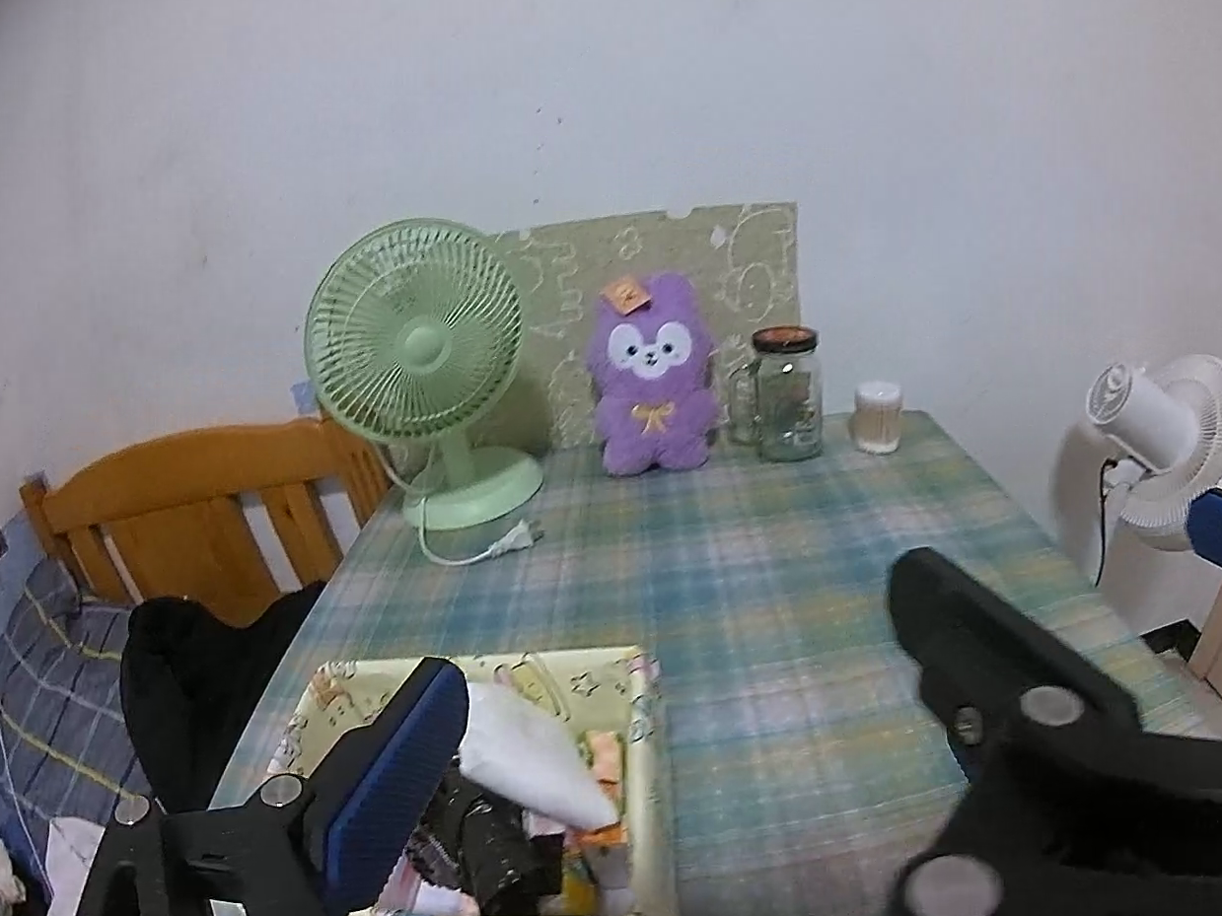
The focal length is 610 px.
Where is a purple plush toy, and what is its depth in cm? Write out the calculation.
Pixel: (644, 358)
Opposite edges: (644, 304), (660, 464)
Size in the image = √((660 − 644)² + (464 − 304)²) = 161 px
Physical size ≈ 18.2 cm
Distance from the camera = focal length × physical size / size in the image = 610 × 18.2 / 161 = 69.0 cm
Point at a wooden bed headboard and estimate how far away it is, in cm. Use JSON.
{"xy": [194, 554], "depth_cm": 75.6}
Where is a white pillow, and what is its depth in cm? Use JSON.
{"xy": [518, 750], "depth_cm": 23.4}
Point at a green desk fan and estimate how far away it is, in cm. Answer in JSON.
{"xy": [413, 318], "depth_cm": 47.7}
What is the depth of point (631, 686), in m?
0.305
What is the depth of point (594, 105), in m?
0.581
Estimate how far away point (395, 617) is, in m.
0.488
